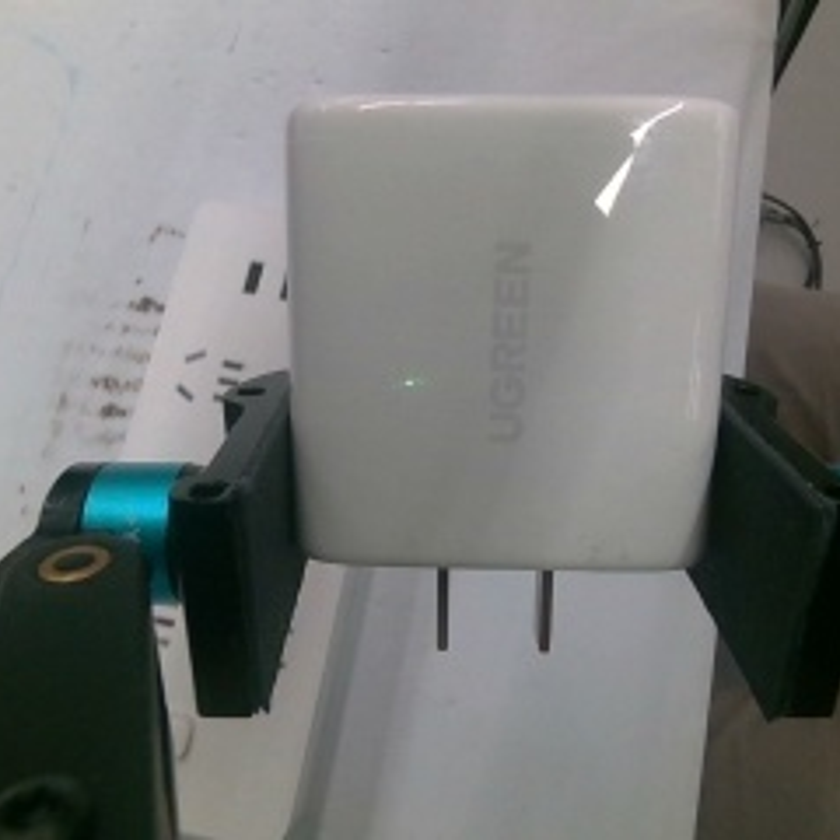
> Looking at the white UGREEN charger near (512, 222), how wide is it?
5.2cm
